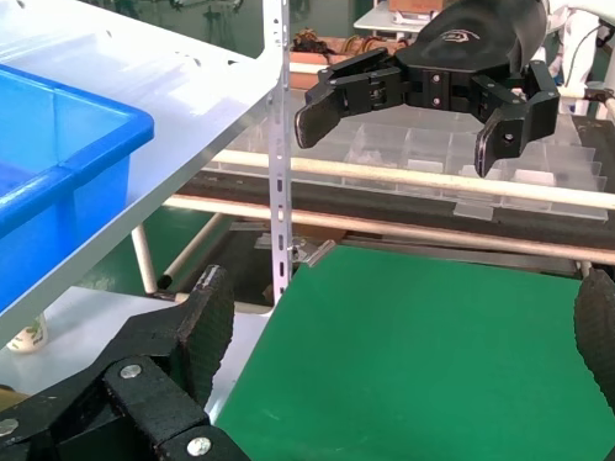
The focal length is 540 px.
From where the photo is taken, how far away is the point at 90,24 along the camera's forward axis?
0.647 metres

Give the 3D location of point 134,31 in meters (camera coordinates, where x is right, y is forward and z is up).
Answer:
(-0.192, 0.648, 0.225)

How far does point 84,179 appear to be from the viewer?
0.319 m

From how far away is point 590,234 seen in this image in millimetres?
904

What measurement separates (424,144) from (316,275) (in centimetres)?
51.0

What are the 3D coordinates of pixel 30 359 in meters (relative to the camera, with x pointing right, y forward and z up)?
(-0.392, 0.813, -0.186)

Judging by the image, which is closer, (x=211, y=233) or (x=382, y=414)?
(x=382, y=414)

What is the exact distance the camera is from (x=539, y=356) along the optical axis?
61.9 centimetres

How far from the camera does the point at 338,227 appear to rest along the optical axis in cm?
103.0

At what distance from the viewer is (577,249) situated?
90.8 cm

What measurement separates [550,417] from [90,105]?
1.709 ft

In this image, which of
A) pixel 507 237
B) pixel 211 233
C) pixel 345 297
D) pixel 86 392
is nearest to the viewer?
pixel 86 392

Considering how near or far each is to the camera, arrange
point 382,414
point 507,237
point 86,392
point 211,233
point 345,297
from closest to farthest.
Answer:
1. point 86,392
2. point 382,414
3. point 345,297
4. point 507,237
5. point 211,233

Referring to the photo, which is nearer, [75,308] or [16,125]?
[16,125]

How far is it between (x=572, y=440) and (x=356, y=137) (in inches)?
31.85

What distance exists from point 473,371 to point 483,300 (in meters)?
0.138

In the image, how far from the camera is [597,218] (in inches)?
36.63

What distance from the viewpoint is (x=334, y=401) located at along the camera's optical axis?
0.578m

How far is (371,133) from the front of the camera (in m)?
1.203

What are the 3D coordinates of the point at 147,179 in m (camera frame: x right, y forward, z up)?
(-0.117, 0.421, 0.037)

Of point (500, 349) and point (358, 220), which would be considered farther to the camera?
point (358, 220)

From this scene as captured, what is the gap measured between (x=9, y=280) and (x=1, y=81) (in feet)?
0.584

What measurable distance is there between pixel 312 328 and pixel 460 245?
0.462m
